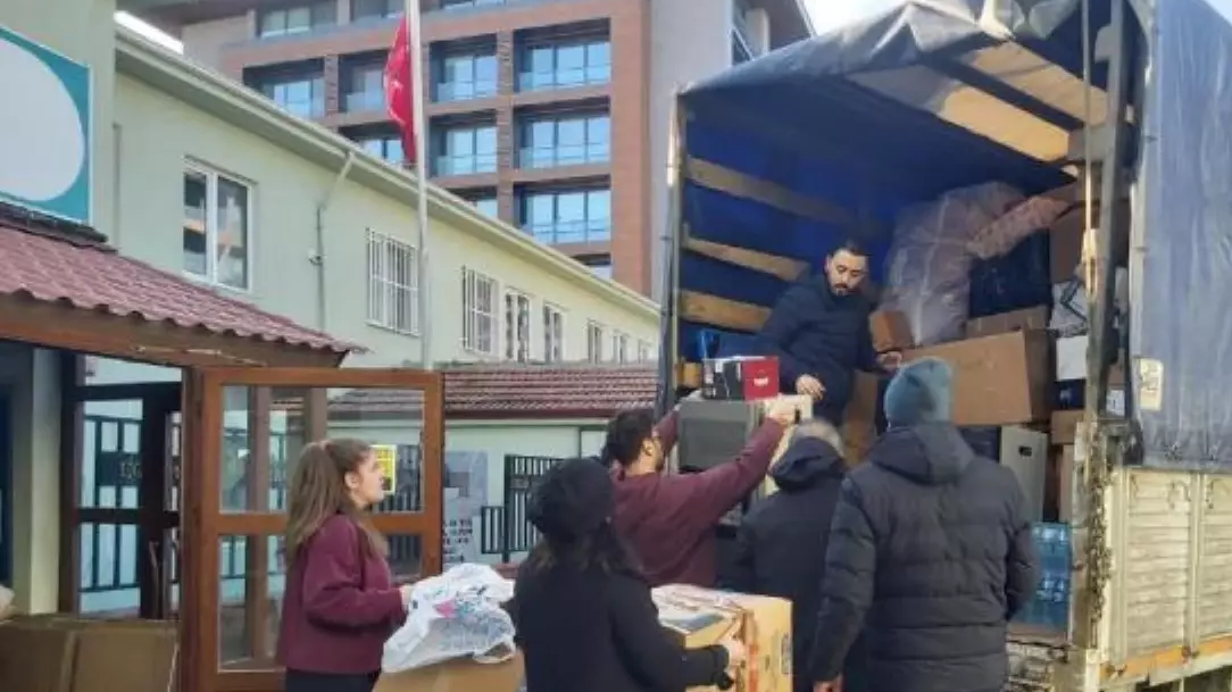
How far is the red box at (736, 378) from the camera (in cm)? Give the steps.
Endpoints: (702, 379), (779, 377)
Physical size: about 33.9 cm
Size in pixels = sqrt((779 - 702)^2 + (379 - 377)^2) = 77 px
Focal length: about 1190 px
Depth = focal length * physical size / size in pixels = 1190 * 33.9 / 77 = 523.9 cm
